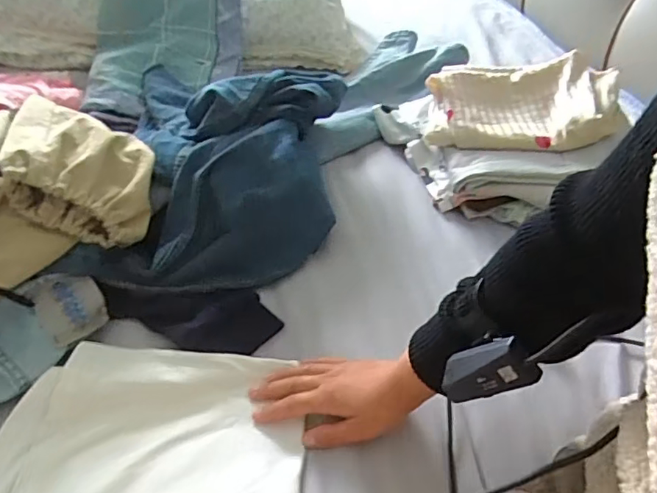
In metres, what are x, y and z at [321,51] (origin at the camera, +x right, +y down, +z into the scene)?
(-0.009, -0.373, 1.057)

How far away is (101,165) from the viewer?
2.059 ft

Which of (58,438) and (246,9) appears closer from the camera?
(58,438)

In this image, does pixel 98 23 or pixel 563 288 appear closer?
pixel 563 288

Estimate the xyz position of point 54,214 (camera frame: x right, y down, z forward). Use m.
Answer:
(-0.282, -0.033, 0.594)

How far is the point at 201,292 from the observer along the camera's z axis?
2.031ft

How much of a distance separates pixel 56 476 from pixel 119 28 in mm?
802

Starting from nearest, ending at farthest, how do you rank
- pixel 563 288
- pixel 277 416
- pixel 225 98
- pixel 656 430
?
pixel 656 430 < pixel 563 288 < pixel 277 416 < pixel 225 98

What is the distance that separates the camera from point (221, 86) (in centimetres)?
71.9

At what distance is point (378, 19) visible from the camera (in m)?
1.483

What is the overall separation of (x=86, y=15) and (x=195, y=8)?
186 millimetres

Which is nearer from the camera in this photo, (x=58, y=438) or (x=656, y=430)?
(x=656, y=430)

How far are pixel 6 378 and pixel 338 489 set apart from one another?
1.069ft

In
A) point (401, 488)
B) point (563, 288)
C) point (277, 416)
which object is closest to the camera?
point (563, 288)

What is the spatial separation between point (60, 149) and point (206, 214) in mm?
162

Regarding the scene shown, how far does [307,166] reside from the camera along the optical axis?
0.726 m

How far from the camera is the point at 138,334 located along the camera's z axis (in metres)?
0.586

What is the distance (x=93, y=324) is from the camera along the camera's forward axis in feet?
1.864

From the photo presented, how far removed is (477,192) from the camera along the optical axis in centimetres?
72.7

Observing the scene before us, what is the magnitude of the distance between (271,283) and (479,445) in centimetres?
29.4

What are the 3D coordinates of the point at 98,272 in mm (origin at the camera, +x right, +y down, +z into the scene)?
(-245, 29, 611)

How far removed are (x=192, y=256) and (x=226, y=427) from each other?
197 mm

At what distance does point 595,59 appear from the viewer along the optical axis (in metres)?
1.095
